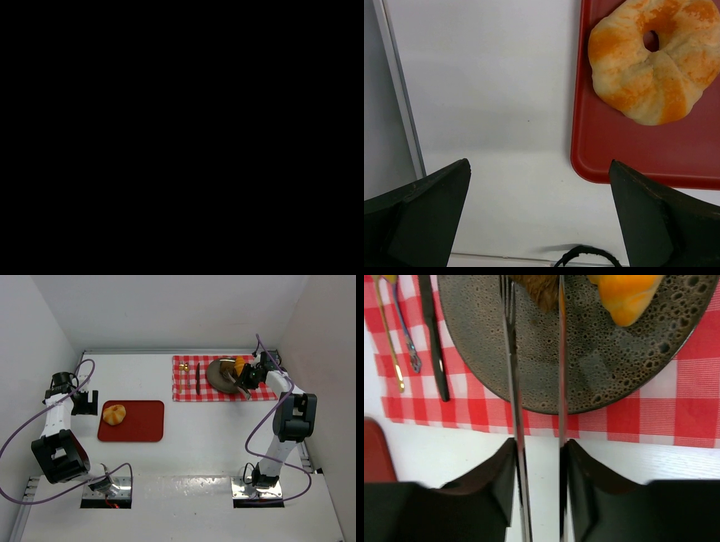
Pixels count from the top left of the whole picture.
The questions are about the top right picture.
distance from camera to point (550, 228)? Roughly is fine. 326 mm.
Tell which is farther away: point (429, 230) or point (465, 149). Point (465, 149).
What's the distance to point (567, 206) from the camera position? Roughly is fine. 308 mm.
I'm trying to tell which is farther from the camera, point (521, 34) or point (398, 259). Point (521, 34).
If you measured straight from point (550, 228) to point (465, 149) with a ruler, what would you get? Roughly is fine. 154 mm.
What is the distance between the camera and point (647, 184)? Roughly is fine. 101 mm.
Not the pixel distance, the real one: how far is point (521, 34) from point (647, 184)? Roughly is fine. 186 mm.
